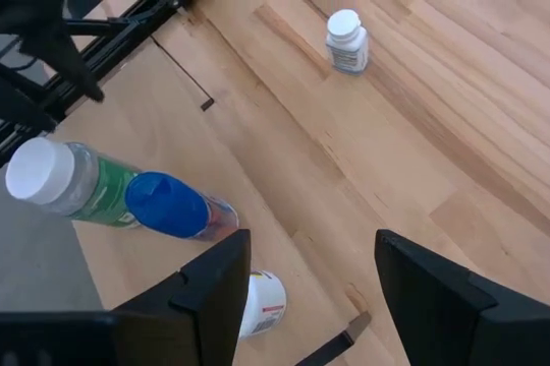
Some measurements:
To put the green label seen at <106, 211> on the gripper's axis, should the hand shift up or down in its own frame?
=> Move the gripper down.
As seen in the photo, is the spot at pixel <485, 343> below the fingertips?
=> Yes.
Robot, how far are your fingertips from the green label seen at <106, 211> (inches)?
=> It's 9.7 in.
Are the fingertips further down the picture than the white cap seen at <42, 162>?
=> Yes.
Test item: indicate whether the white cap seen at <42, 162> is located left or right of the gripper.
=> I'd say left.
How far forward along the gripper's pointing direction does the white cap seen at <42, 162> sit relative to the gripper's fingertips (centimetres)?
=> Approx. 14.9 cm.
